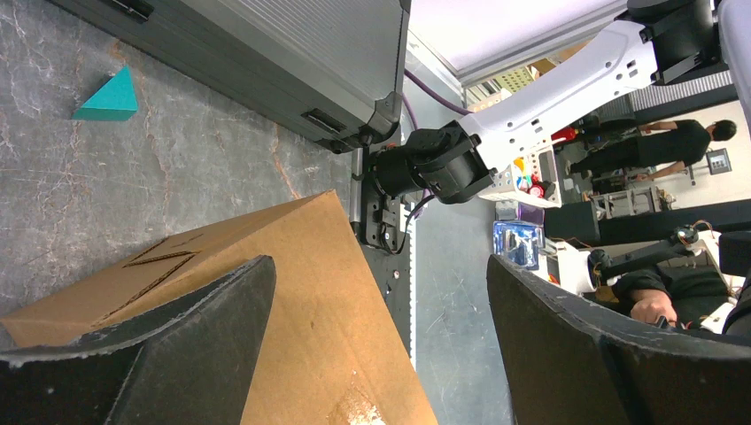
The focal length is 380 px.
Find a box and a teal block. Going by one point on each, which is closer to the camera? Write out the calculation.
Box: at (335, 376), depth ≈ 16.7 cm
Teal block: at (111, 105), depth ≈ 26.6 cm
Depths: 16.7 < 26.6
Answer: box
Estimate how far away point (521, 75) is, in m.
0.76
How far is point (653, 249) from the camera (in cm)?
101.3
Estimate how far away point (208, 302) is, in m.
0.10
